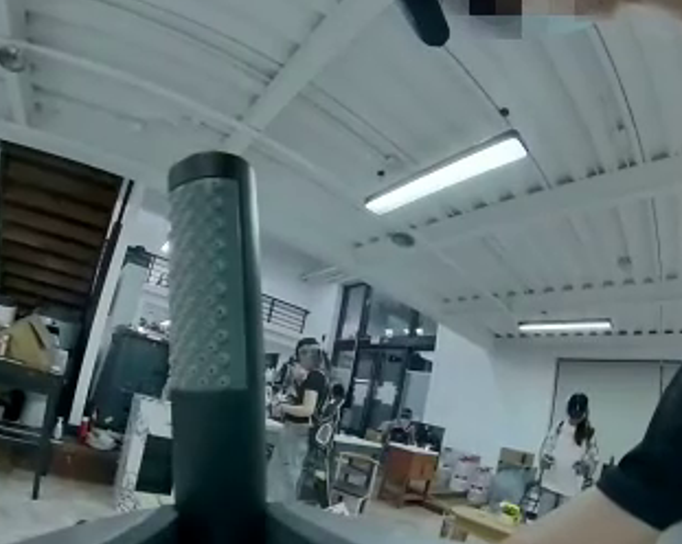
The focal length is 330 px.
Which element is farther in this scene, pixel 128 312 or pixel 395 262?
pixel 395 262

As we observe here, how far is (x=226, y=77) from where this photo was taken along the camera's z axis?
1959 mm

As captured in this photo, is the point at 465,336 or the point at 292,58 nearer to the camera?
the point at 292,58

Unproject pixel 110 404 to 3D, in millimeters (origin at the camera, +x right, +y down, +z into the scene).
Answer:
(-1793, 1032, 2039)

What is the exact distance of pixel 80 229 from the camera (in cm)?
284.1

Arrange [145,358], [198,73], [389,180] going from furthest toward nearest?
[389,180], [145,358], [198,73]

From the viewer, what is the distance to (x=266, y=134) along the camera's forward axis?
2.438m

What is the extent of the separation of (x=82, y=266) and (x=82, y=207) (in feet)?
2.636

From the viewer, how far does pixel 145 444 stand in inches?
65.09

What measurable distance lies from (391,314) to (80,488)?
5.773 meters

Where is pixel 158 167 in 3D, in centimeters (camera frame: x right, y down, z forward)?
(-146.1, -96.2, 254.1)

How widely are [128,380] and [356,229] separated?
2.677m

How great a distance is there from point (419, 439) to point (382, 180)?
4.468 m

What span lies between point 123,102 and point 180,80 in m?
0.535

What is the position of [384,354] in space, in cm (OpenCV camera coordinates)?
(88.0, 153.9, 648.0)

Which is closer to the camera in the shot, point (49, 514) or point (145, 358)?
point (49, 514)

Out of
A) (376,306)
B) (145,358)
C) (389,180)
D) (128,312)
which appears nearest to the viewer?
(145,358)

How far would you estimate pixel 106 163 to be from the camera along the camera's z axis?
7.657ft

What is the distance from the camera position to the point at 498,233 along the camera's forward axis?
10.726 ft

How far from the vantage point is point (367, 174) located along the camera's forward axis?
9.161 feet

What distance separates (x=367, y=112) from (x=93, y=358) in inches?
106.70

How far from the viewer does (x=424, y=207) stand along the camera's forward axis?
3.111 meters

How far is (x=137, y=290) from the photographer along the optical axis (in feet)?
10.949
